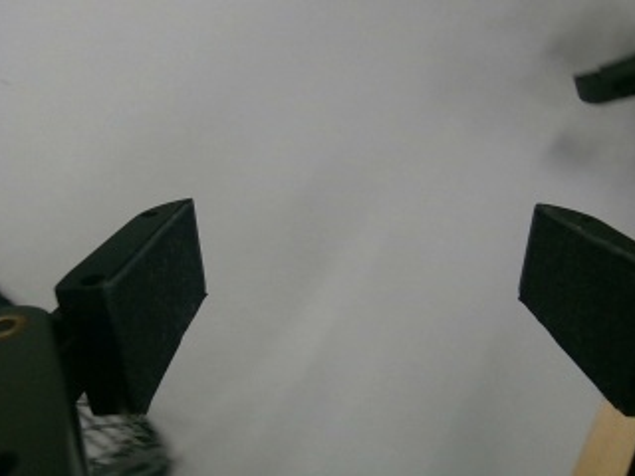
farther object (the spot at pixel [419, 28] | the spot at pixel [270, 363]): the spot at pixel [419, 28]
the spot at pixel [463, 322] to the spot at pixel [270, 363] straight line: 9.8 cm
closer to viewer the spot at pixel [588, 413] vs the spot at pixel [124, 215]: the spot at pixel [588, 413]
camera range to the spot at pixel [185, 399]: 19.9 cm
